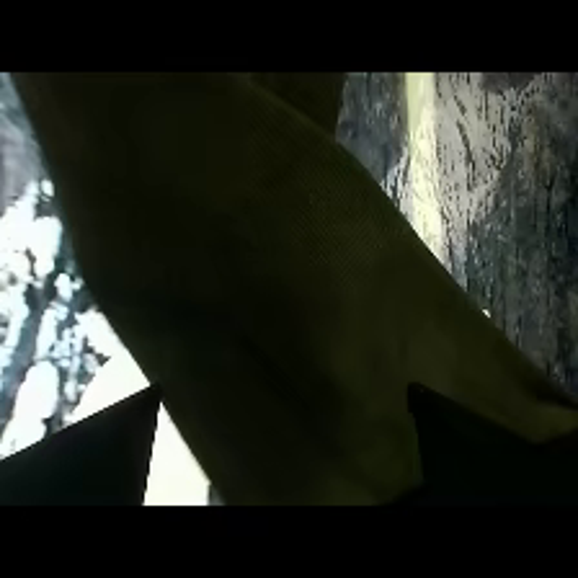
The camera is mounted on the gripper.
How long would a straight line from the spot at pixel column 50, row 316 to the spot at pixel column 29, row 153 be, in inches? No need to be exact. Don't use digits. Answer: two inches
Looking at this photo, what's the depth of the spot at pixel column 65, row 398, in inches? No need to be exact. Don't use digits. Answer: nine inches
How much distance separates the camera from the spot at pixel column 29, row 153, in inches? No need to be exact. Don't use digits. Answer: nine inches
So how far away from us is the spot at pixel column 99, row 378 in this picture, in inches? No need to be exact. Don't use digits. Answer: nine inches
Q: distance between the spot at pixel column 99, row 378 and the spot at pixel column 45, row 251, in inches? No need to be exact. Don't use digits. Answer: two inches
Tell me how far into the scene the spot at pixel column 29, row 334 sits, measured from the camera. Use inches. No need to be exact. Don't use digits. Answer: eight inches
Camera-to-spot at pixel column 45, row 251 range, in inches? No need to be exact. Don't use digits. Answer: nine inches
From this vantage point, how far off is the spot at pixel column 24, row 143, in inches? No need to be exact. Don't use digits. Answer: eight inches
